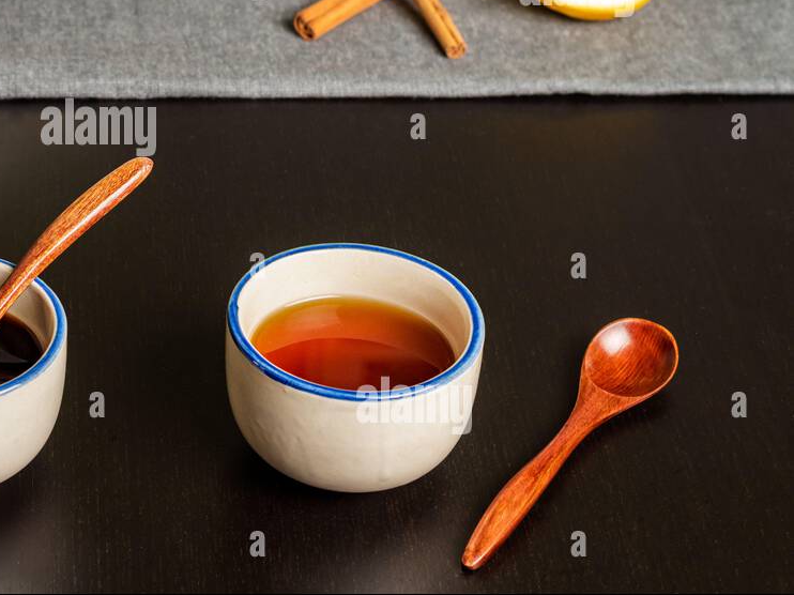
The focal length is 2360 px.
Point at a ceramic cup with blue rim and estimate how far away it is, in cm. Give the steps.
Position in the image: (336, 414)
Endpoints: (225, 336), (473, 402)
Apparent size = sqrt((473 - 225)**2 + (402 - 336)**2) = 257 px
True size ~ 8.0 cm
Depth = focal length * true size / apparent size = 2360 * 8.0 / 257 = 73.5 cm
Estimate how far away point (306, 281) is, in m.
0.77
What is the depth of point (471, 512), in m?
0.76
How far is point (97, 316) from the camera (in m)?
0.83
